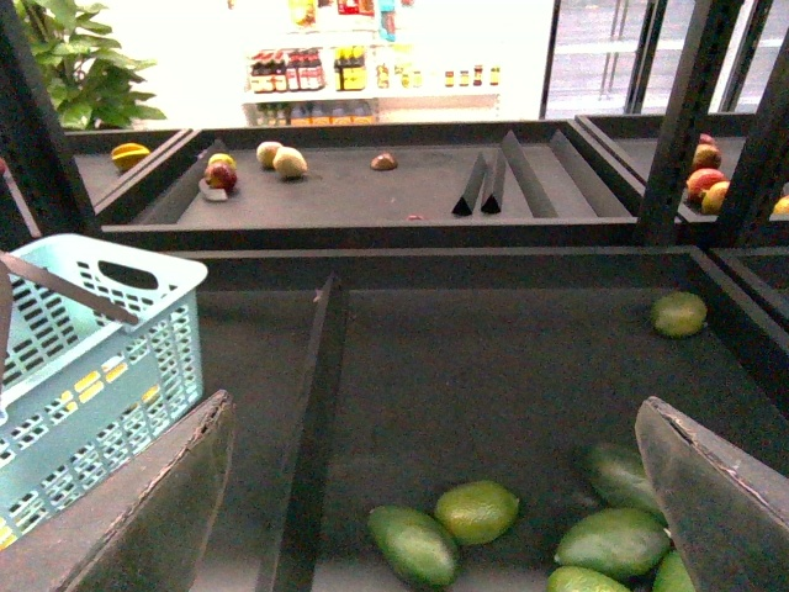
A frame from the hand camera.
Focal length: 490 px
how far left or right do the fingers have to go to be in line with the basket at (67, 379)
Answer in cm. Leave out the unit. Count right as positive.
=> -27.5
what's the forward distance to the basket from the fingertips along the tool axis
Answer in cm. Leave out the unit.
=> 23.4
